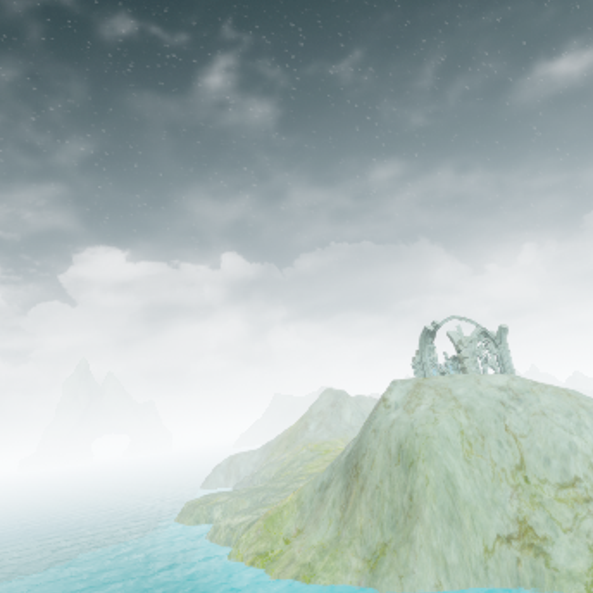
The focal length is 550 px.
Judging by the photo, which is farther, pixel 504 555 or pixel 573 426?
pixel 573 426

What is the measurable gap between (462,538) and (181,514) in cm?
3665

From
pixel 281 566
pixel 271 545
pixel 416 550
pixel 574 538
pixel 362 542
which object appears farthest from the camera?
pixel 271 545

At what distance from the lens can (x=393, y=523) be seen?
89.8 ft

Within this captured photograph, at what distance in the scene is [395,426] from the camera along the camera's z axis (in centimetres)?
2935

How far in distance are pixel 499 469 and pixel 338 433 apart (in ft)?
172

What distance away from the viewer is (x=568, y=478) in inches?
1017

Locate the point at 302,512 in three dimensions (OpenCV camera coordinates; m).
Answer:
(0.09, 12.72, 34.42)

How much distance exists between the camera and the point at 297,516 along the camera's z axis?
113ft

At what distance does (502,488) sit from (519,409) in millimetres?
4008

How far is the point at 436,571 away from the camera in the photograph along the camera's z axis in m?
25.0

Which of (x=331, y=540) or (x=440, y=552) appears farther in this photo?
(x=331, y=540)

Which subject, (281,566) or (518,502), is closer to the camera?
(518,502)

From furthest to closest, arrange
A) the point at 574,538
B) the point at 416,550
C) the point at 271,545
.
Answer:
1. the point at 271,545
2. the point at 416,550
3. the point at 574,538

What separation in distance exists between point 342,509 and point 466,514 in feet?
24.6

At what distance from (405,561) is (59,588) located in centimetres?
3162

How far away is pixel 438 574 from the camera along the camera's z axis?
24965 millimetres

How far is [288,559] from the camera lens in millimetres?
30756

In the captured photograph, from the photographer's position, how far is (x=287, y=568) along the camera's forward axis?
3013 centimetres

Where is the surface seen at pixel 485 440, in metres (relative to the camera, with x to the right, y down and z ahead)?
(8.55, 6.53, 27.37)

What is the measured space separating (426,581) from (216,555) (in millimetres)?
19615

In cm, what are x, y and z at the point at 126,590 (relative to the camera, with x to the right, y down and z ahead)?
(-1253, 2098, 4088)

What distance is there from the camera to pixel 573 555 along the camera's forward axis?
23593 millimetres
